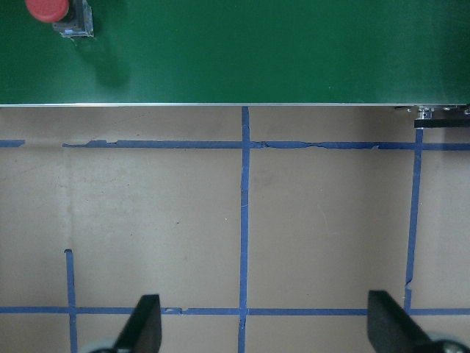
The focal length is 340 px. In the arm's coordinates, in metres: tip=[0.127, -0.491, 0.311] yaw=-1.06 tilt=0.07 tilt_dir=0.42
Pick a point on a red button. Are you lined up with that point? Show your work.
Red button: pixel (45, 10)
Spot straight below the gripper: (244, 208)
Offset right in the image ≈ -0.187 m
Offset up in the image ≈ 0.212 m
Image right, in the arm's axes = (cos(yaw), sin(yaw)) = (cos(-1.06), sin(-1.06)) = (0.489, -0.872)
Image up, in the arm's axes = (-sin(yaw), cos(yaw)) = (0.872, 0.489)
Move = offset right × image right + offset up × image up = -0.187 × (0.489, -0.872) + 0.212 × (0.872, 0.489) = (0.093, 0.267) m
Goal = tip + move = (0.127, -0.491) + (0.093, 0.267) = (0.220, -0.224) m
Distance to move = √(0.093² + 0.267²) = 0.283 m
Lined up (within 0.02 m)? 0.283 ≥ 0.02, so no
